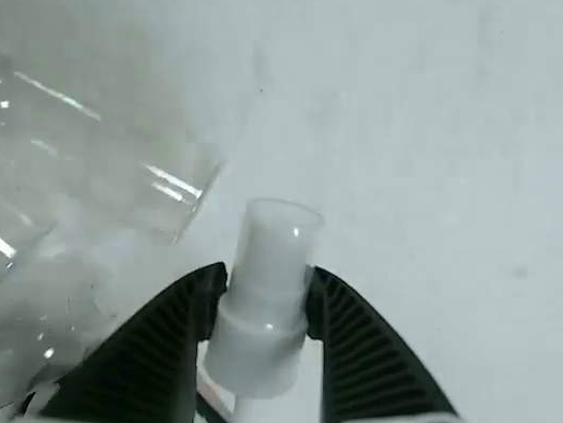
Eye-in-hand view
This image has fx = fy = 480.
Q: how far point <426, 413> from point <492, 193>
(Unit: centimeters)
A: 15.4 centimeters
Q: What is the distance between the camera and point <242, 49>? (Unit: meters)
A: 0.192 meters
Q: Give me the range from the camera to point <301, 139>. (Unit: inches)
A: 8.1 inches
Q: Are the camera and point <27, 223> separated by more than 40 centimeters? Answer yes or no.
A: No
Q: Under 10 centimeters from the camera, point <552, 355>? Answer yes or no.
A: No
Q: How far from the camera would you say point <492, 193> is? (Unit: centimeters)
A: 21.4 centimeters
